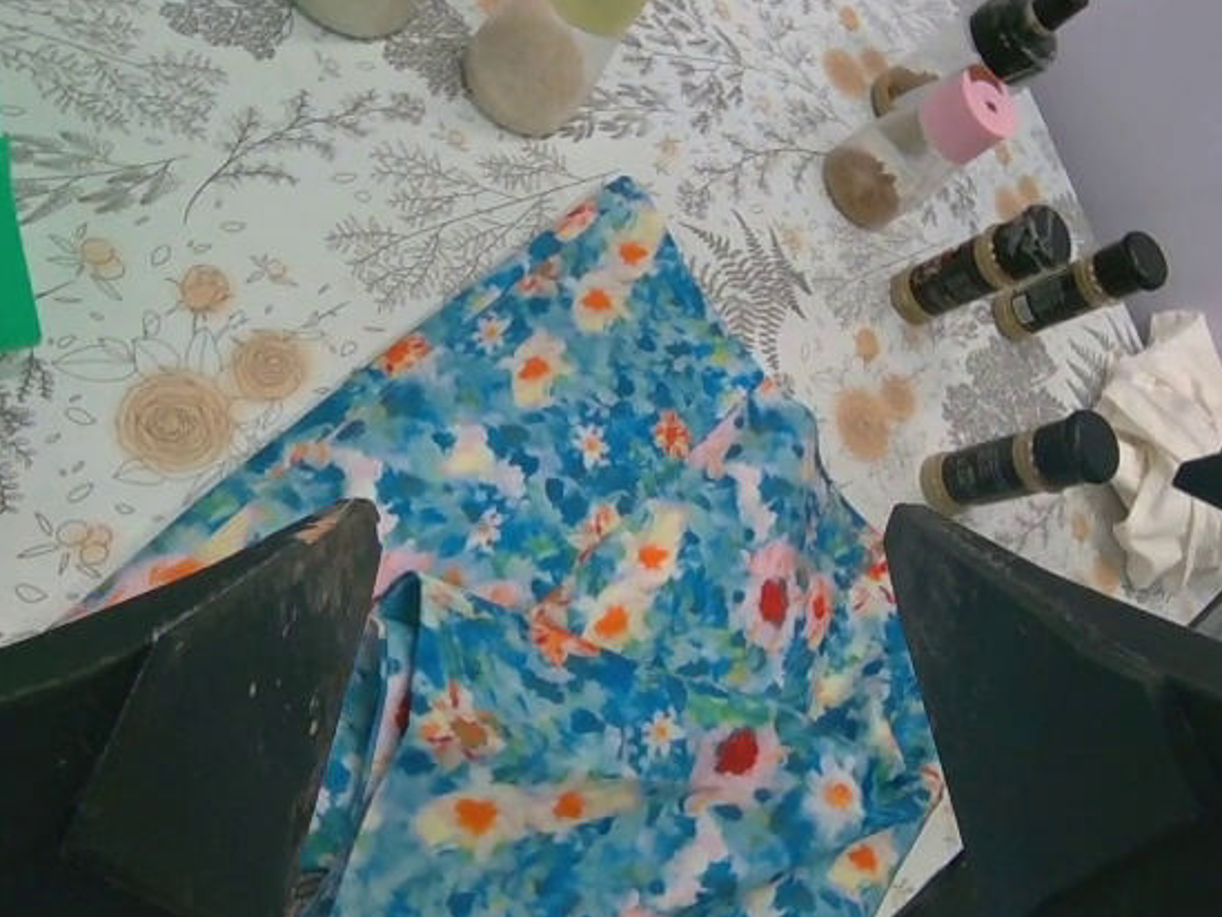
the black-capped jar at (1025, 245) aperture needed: 1.4 inches
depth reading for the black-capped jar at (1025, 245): 19.3 inches
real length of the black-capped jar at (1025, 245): 4.4 inches
